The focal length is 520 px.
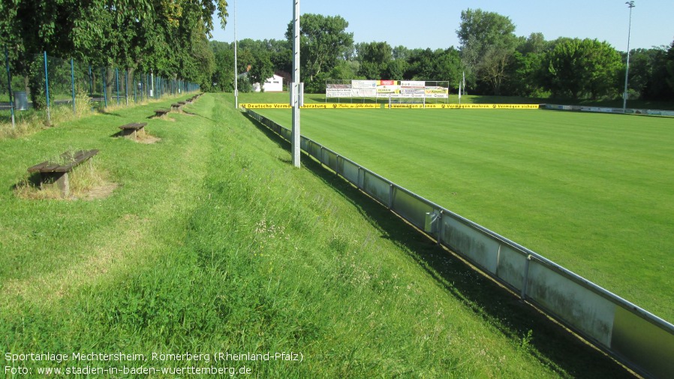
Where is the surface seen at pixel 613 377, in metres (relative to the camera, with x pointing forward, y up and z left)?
(6.14, -2.23, -3.27)

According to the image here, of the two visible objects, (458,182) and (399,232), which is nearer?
(399,232)

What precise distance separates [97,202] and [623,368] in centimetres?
768

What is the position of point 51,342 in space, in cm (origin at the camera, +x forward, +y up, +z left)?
(387, -114, 213)

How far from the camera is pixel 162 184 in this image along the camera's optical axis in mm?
9766

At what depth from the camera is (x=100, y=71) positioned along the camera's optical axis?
25719 millimetres

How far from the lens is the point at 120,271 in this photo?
5.34 metres

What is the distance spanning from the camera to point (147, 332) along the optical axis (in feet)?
14.3

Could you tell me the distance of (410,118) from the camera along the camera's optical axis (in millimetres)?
47531

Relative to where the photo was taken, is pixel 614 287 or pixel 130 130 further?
pixel 130 130

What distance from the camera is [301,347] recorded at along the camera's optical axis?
4.69m

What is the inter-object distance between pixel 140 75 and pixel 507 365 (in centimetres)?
3584

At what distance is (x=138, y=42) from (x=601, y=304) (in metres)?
23.1

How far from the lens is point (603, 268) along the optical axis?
9180mm

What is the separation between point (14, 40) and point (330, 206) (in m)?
10.4

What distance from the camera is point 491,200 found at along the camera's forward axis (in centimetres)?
1438

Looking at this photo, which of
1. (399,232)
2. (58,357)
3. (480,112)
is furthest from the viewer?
(480,112)

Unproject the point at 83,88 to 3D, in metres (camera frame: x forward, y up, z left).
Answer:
(20.47, 4.00, 9.99)

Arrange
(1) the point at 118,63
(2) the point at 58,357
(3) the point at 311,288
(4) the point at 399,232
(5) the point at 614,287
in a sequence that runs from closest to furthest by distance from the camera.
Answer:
(2) the point at 58,357 → (3) the point at 311,288 → (5) the point at 614,287 → (4) the point at 399,232 → (1) the point at 118,63

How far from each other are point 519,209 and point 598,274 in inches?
180

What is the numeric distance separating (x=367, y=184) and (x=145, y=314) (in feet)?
35.0

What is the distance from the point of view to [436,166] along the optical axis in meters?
20.1

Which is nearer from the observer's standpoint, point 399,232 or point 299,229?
point 299,229
